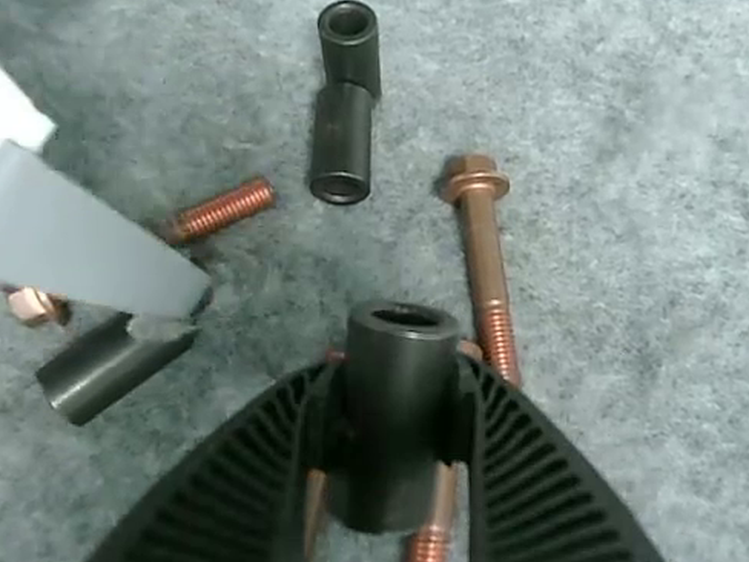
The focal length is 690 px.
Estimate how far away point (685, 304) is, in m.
0.198
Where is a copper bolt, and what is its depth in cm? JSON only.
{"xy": [475, 183], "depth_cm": 20.1}
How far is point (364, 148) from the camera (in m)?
0.203
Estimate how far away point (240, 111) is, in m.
0.221
